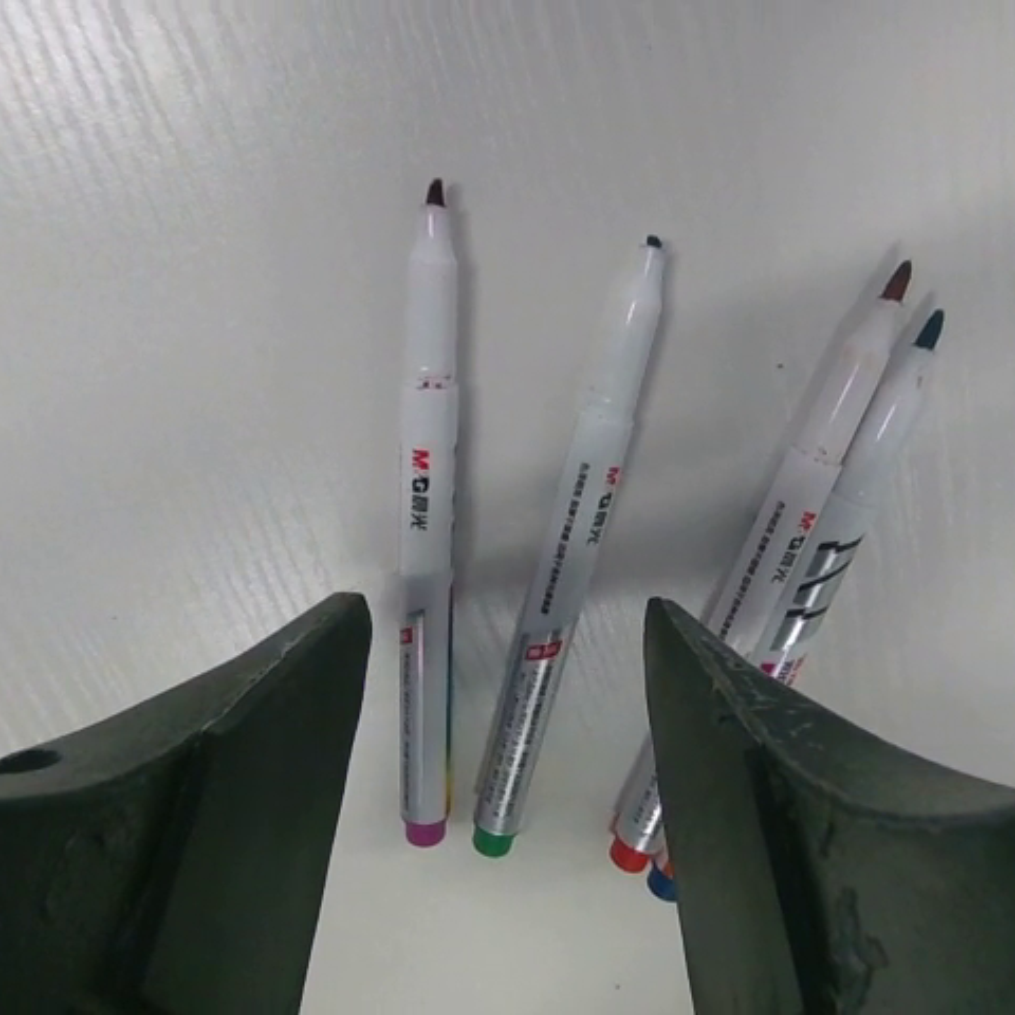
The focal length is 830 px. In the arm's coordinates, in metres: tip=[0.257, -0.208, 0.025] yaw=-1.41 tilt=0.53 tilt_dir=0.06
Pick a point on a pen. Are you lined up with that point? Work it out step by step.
Pen: at (593, 470)
Where the gripper would land: (541, 595)
Offset right in the image ≈ 0.009 m
Offset up in the image ≈ 0.025 m
Image right, in the arm's axes = (cos(yaw), sin(yaw)) = (cos(-1.41), sin(-1.41)) = (0.160, -0.987)
Image up, in the arm's axes = (-sin(yaw), cos(yaw)) = (0.987, 0.160)
Move = offset right × image right + offset up × image up = 0.009 × (0.160, -0.987) + 0.025 × (0.987, 0.160) = (0.026, -0.005) m
Target = tip + move = (0.257, -0.208) + (0.026, -0.005) = (0.283, -0.213) m
Length of the move = √(0.026² + (-0.005)²) = 0.026 m
Lined up (within 0.02 m)? 0.026 ≥ 0.02, so no
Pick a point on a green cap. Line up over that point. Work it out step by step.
Green cap: at (489, 844)
Where the gripper would land: (541, 595)
Offset right in the image ≈ -0.011 m
Offset up in the image ≈ -0.058 m
Image right, in the arm's axes = (cos(yaw), sin(yaw)) = (cos(-1.41), sin(-1.41)) = (0.160, -0.987)
Image up, in the arm's axes = (-sin(yaw), cos(yaw)) = (0.987, 0.160)
Move = offset right × image right + offset up × image up = -0.011 × (0.160, -0.987) + (-0.058) × (0.987, 0.160) = (-0.059, 0.002) m
Target = tip + move = (0.257, -0.208) + (-0.059, 0.002) = (0.198, -0.206) m
Length of the move = √((-0.059)² + 0.002²) = 0.059 m
Lined up before the move (within 0.02 m)? 0.059 ≥ 0.02, so no
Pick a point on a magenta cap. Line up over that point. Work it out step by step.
Magenta cap: at (423, 836)
Where the gripper would land: (541, 595)
Offset right in the image ≈ -0.026 m
Offset up in the image ≈ -0.059 m
Image right, in the arm's axes = (cos(yaw), sin(yaw)) = (cos(-1.41), sin(-1.41)) = (0.160, -0.987)
Image up, in the arm's axes = (-sin(yaw), cos(yaw)) = (0.987, 0.160)
Move = offset right × image right + offset up × image up = -0.026 × (0.160, -0.987) + (-0.059) × (0.987, 0.160) = (-0.062, 0.016) m
Target = tip + move = (0.257, -0.208) + (-0.062, 0.016) = (0.195, -0.192) m
Length of the move = √((-0.062)² + 0.016²) = 0.064 m
Lined up before the move (within 0.02 m)? 0.064 ≥ 0.02, so no
